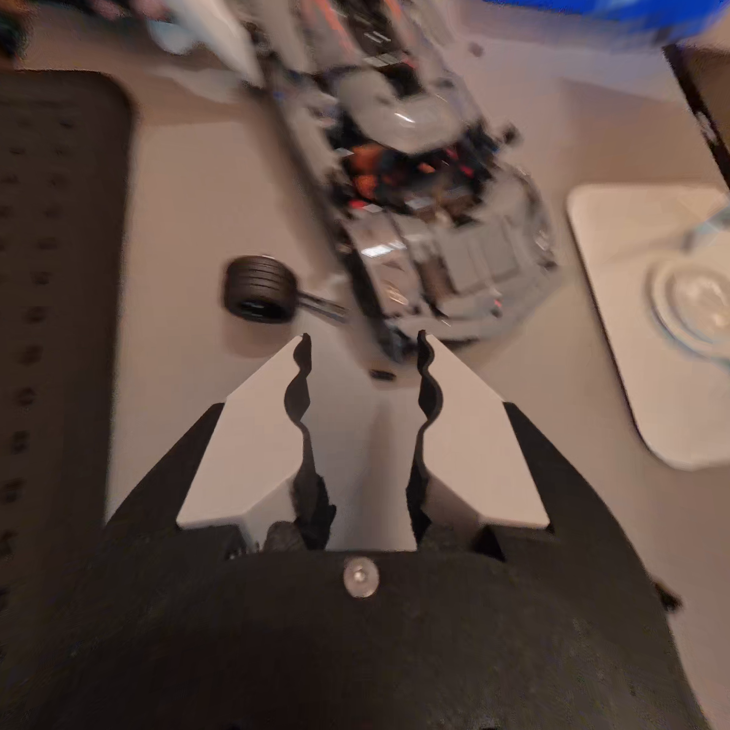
Estimate the distance from the camera to the spot at pixel (472, 69). (Unit: meters)
Looks like 0.280 metres.
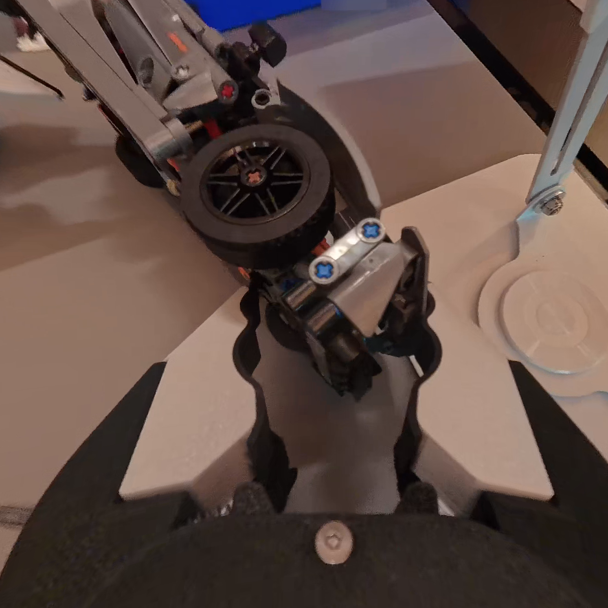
Estimate the distance from the camera to the spot at pixel (220, 141). (Unit: meters)
Looks like 0.099 metres.
